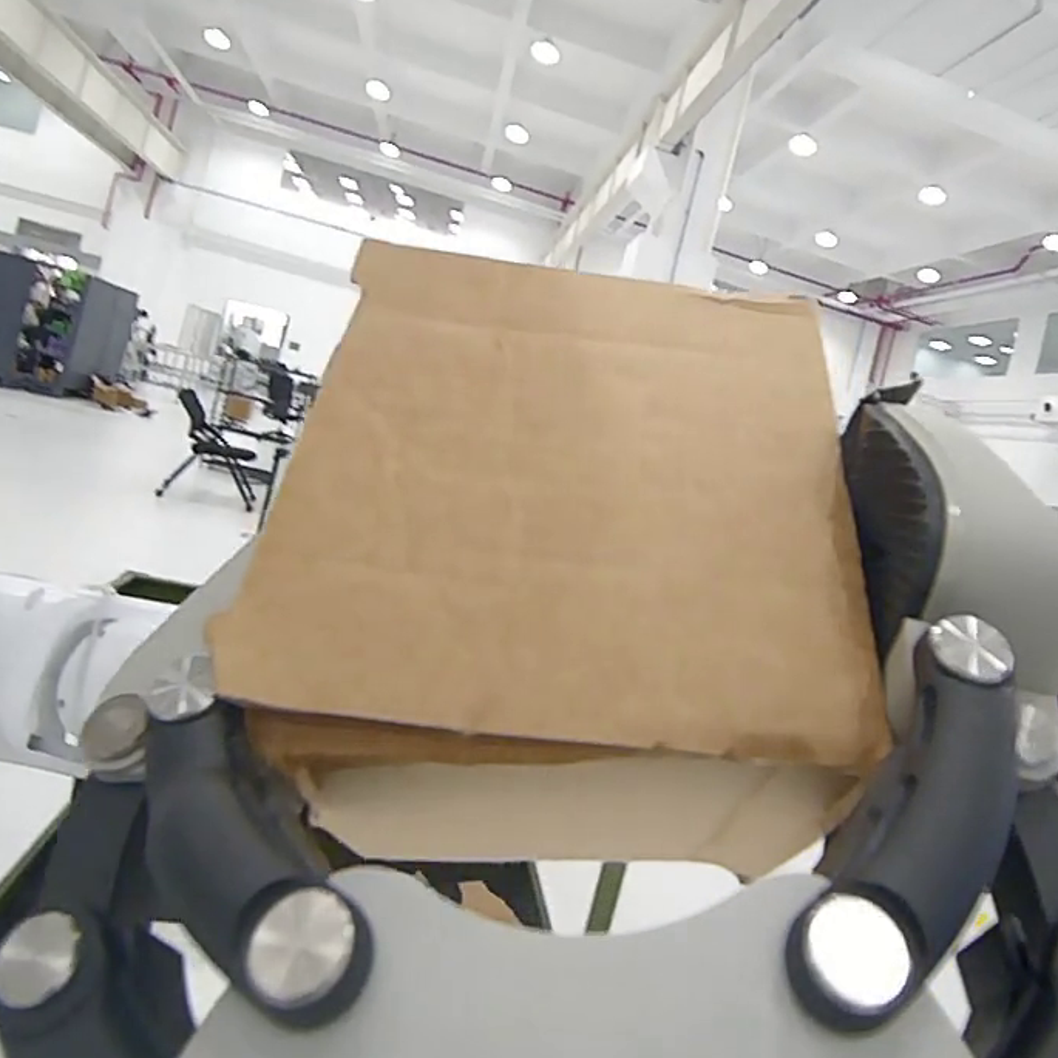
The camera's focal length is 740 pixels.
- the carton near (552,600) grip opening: 0.076 m
